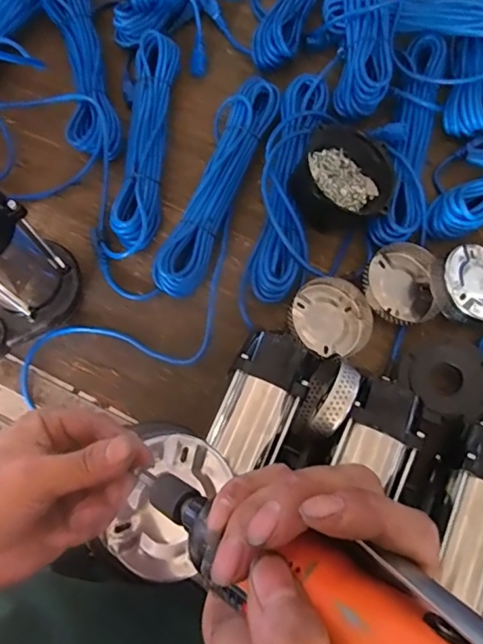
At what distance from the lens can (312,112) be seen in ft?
2.43

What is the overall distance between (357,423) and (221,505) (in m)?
0.40

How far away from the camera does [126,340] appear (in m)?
0.67

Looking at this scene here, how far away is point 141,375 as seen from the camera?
2.160 ft

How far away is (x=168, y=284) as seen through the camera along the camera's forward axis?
0.66m

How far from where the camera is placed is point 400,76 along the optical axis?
2.461 ft

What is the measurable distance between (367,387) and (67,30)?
2.381ft

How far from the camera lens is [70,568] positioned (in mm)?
454

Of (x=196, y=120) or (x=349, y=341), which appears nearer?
(x=349, y=341)

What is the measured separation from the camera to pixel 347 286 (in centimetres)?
68.4

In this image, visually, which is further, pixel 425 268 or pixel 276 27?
pixel 276 27

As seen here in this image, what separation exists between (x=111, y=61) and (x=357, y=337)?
2.113 feet

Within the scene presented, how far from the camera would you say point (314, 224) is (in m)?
0.72

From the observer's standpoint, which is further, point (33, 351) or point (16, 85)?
point (16, 85)

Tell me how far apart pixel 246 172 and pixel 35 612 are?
1.926 ft

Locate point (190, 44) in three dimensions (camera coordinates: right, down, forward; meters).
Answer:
(-0.086, -0.467, 0.834)

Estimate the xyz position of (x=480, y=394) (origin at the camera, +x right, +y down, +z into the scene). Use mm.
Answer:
(286, 87, 619)

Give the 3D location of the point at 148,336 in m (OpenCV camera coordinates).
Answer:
(-0.127, 0.020, 0.679)

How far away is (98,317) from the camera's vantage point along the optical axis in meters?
0.69

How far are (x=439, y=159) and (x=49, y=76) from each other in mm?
653

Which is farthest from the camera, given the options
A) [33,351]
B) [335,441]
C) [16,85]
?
[16,85]

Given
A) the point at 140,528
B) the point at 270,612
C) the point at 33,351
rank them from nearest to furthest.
the point at 270,612
the point at 140,528
the point at 33,351

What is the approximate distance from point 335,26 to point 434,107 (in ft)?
0.67
